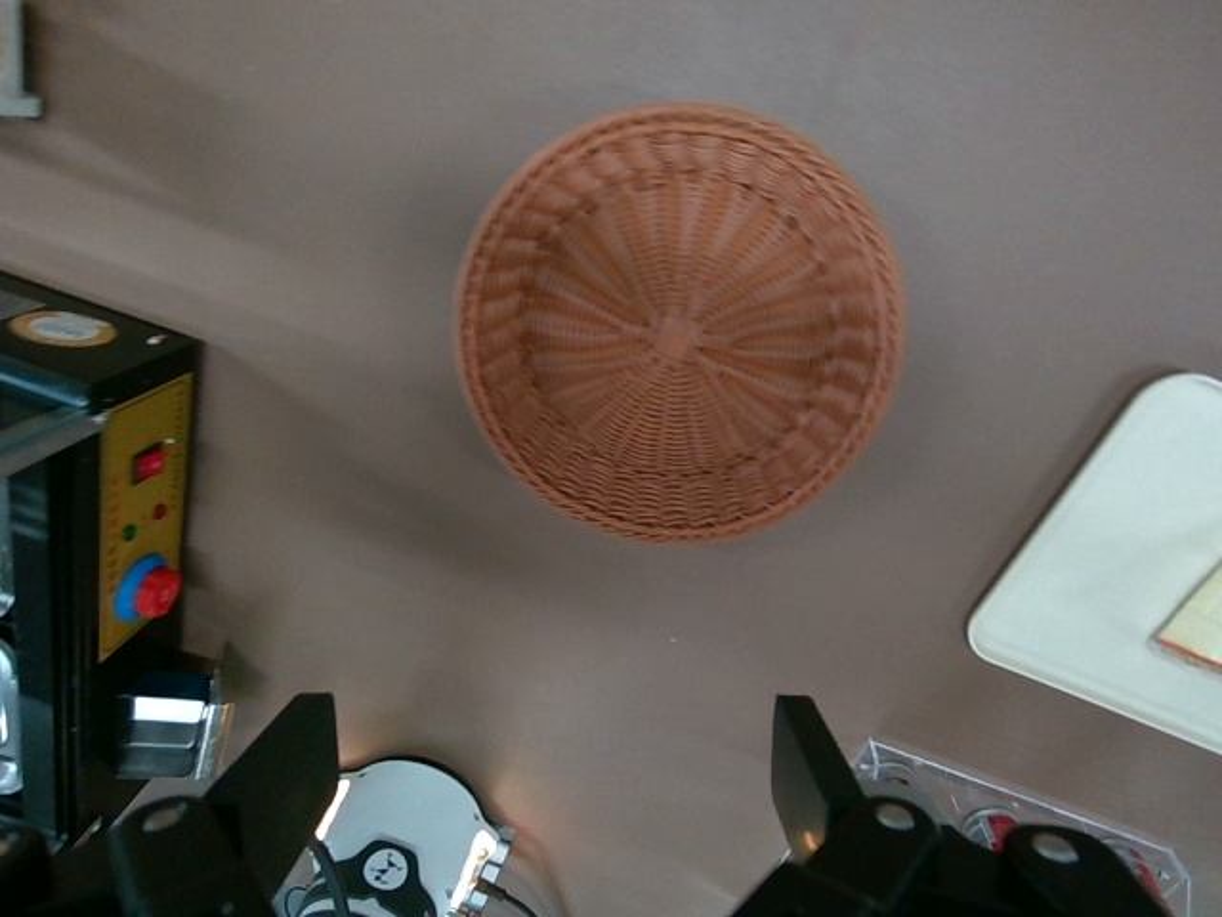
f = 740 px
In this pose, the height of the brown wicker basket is 0.06m.
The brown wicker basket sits 0.53m from the camera.
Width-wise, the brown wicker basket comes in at 0.29m.
